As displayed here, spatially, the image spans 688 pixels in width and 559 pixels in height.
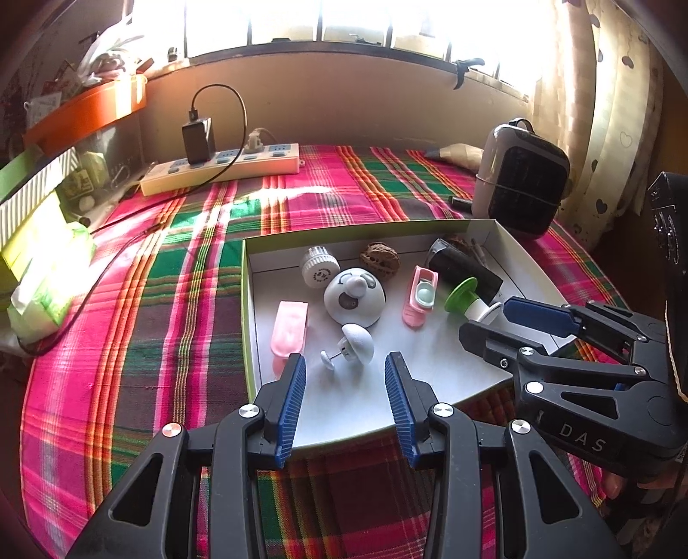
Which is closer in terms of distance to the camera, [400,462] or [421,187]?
[400,462]

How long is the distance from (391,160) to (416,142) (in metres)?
0.161

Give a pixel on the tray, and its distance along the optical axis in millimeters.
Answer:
[245,301], 151 millimeters

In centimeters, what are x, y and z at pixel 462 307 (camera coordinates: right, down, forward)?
(8.4, 1.1, 17.6)

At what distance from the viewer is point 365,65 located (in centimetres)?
37.9

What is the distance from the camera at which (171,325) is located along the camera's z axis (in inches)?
6.60

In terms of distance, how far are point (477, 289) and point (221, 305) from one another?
0.193 metres

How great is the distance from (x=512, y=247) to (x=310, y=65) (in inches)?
18.95

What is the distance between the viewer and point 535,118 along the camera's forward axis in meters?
0.357

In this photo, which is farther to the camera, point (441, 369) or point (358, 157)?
point (358, 157)

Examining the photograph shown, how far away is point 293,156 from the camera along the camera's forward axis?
0.329 metres

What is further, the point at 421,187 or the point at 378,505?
the point at 421,187

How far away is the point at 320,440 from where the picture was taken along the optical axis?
127 millimetres

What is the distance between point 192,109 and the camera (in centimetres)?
27.1

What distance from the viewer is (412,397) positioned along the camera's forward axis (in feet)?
0.278

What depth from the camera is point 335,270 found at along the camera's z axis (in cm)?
18.9

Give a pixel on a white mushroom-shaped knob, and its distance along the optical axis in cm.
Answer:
[357, 340], 14.4 cm

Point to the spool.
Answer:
(462,294)

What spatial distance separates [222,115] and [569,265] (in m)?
0.653

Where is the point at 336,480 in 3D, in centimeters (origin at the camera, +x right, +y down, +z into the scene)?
(-0.4, 9.8, 11.3)
